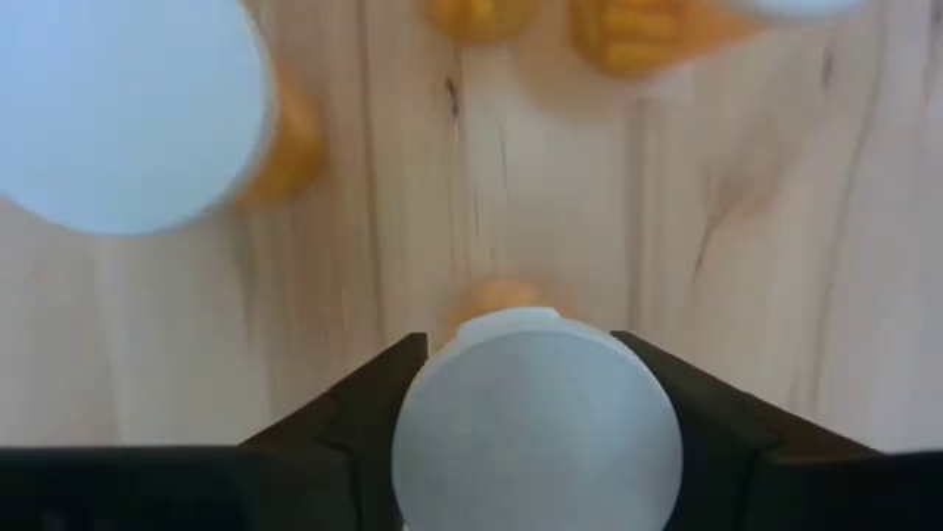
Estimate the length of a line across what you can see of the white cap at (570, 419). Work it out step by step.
Physical size ≈ 4.2 cm
Edge pixels: (398, 419), (677, 419)
Size in the image = 677 - 398 = 279 px
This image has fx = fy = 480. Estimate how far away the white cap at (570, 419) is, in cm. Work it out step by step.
Depth = focal length × physical size / size in the image = 480 × 4.2 / 279 = 7.2 cm
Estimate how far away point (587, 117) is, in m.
0.142
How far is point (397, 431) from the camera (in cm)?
7.1
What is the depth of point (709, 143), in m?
0.148
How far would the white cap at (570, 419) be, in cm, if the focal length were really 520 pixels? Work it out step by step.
Depth = focal length × physical size / size in the image = 520 × 4.2 / 279 = 7.8 cm
